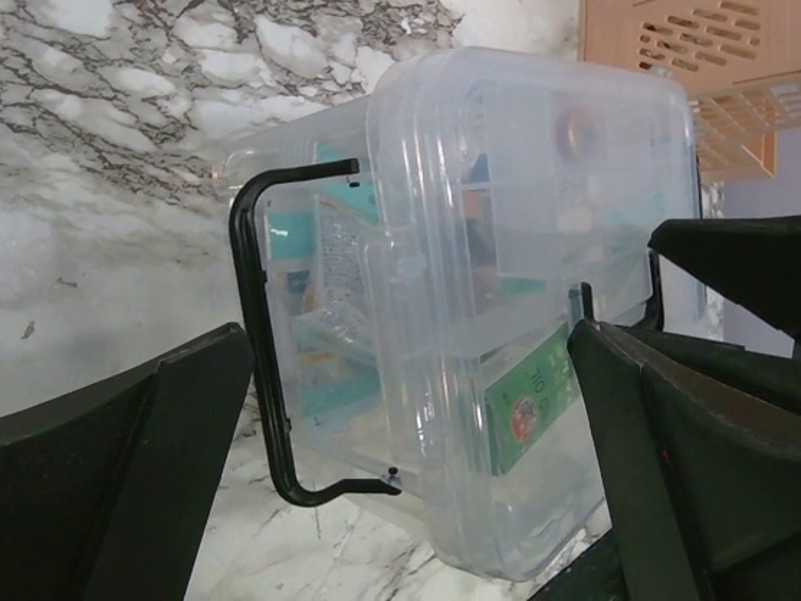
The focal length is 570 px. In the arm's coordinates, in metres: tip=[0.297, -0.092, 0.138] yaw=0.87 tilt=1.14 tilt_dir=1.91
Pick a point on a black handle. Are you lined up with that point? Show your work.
Black handle: at (243, 233)
Spot straight below the gripper: (195, 314)
Error right in the image ≈ -0.024 m, ignoring height (the point only appears right of the landing spot because of the viewpoint)
Error up in the image ≈ 0.028 m
Image right, in the arm's axes = (cos(yaw), sin(yaw)) = (cos(0.87), sin(0.87)) = (0.645, 0.764)
Image up, in the arm's axes = (-sin(yaw), cos(yaw)) = (-0.764, 0.645)
Move = error right × image right + error up × image up = -0.024 × (0.645, 0.764) + 0.028 × (-0.764, 0.645) = (-0.037, 0.000) m
New position = tip + move = (0.297, -0.092) + (-0.037, 0.000) = (0.260, -0.092) m
Length of the move = √((-0.037)² + 0.000²) = 0.037 m
Lined up (within 0.02 m)? 0.037 ≥ 0.02, so no
